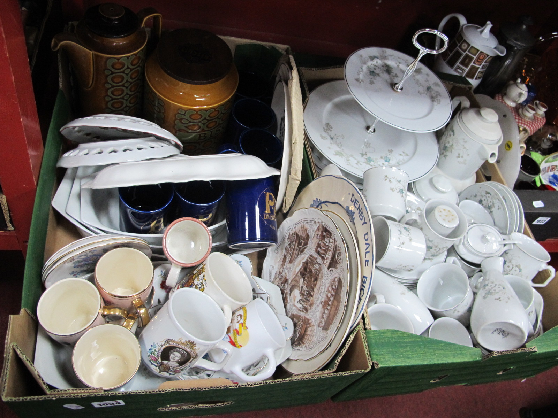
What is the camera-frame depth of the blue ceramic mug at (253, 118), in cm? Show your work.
Opposite edges: (227, 126), (276, 126)
Actual size across the view ≈ 10.8 cm
Apparent size = 276 - 227 = 49 px
Focal length ≈ 410 px
Depth = focal length · actual size / apparent size = 410 · 10.8 / 49 = 90.4 cm
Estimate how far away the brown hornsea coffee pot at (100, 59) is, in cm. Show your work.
Opposite edges: (108, 2), (108, 113)
Actual size across the view ≈ 19.6 cm
Apparent size = 113 - 2 = 111 px
Depth = focal length · actual size / apparent size = 410 · 19.6 / 111 = 72.4 cm
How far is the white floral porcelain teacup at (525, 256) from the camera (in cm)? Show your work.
Opposite edges: (532, 239), (532, 286)
Actual size across the view ≈ 10.6 cm
Apparent size = 286 - 239 = 47 px
Depth = focal length · actual size / apparent size = 410 · 10.6 / 47 = 92.5 cm
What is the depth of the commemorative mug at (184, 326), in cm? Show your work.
Opposite edges: (141, 332), (226, 332)
Actual size across the view ≈ 12.9 cm
Apparent size = 226 - 141 = 85 px
Depth = focal length · actual size / apparent size = 410 · 12.9 / 85 = 62.2 cm
